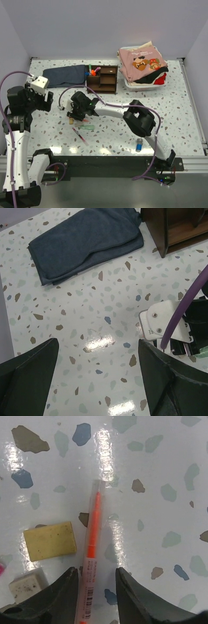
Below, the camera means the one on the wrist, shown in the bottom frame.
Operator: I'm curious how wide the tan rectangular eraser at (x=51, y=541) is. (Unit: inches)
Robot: 0.9 in
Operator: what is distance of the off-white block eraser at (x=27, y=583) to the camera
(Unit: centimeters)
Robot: 14.5 cm
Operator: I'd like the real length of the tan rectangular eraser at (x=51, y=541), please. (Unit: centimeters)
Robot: 3.3 cm
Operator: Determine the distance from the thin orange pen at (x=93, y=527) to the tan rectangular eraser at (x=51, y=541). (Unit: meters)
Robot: 0.032 m
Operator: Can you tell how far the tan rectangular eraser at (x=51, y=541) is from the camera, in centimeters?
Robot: 14.0 cm
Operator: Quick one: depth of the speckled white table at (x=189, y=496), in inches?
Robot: 6.1 in
